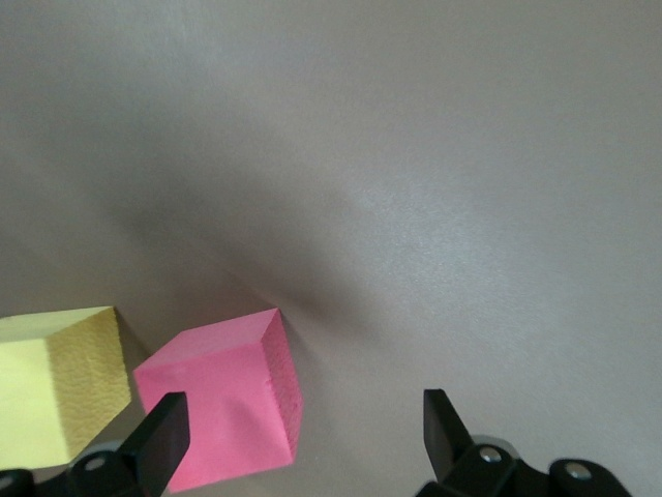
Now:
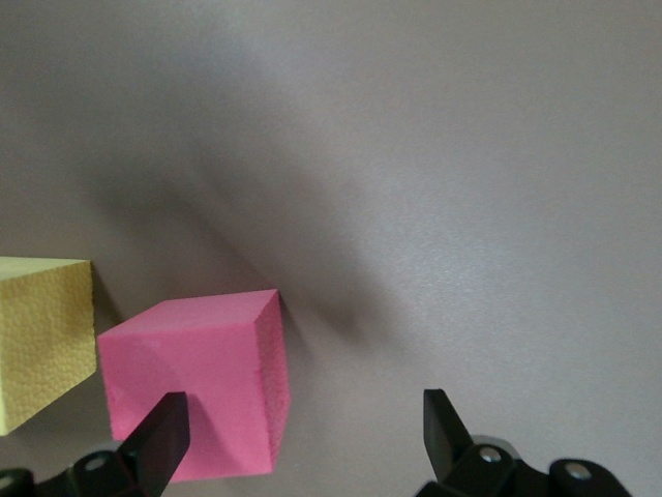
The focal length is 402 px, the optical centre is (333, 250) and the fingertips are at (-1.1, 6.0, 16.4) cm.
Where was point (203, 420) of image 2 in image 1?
[228, 428]
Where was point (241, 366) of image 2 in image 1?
[254, 378]
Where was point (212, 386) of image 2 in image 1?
[232, 399]
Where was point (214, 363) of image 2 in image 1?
[232, 379]
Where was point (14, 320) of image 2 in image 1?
[62, 367]
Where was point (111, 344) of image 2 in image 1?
[144, 375]
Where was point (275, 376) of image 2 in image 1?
[286, 383]
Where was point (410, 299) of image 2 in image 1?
[394, 300]
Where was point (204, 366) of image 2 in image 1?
[224, 383]
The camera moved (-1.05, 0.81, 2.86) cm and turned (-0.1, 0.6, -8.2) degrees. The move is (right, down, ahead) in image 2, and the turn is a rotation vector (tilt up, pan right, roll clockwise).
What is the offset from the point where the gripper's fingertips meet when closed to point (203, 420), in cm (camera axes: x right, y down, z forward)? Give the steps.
Same point in image 1: (228, 428)
Lens distortion: small
Without the rotation = (228, 428) rotated by (0.1, -0.6, 8.2) degrees = (199, 411)
Shift in y = 411 - 420 = -9 px, too small to triangulate
Depth ≈ 14.8 cm
Right of the camera = (x - centre x) · depth / focal length = (203 - 333) · 14.8 / 402 = -4.8 cm
Down from the camera = (y - centre y) · depth / focal length = (420 - 250) · 14.8 / 402 = 6.3 cm
Offset = (right, down, depth) - fingertips = (-4.8, 6.3, 14.8) - (-1.1, 6.0, 16.4) = (-3.7, 0.3, -1.6) cm
Between the fingers? maybe
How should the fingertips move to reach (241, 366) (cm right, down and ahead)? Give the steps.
Same point in image 1: (254, 378)
Lens distortion: small
Without the rotation = (254, 378) rotated by (0.1, -0.6, 8.2) degrees = (232, 365)
Shift in x = 232 - 241 = -9 px, too small to triangulate
Depth ≈ 14.7 cm
Right of the camera = (x - centre x) · depth / focal length = (241 - 333) · 14.7 / 402 = -3.4 cm
Down from the camera = (y - centre y) · depth / focal length = (366 - 250) · 14.7 / 402 = 4.2 cm
Offset = (right, down, depth) - fingertips = (-3.4, 4.2, 14.7) - (-1.1, 6.0, 16.4) = (-2.3, -1.8, -1.7) cm
Between the fingers? no
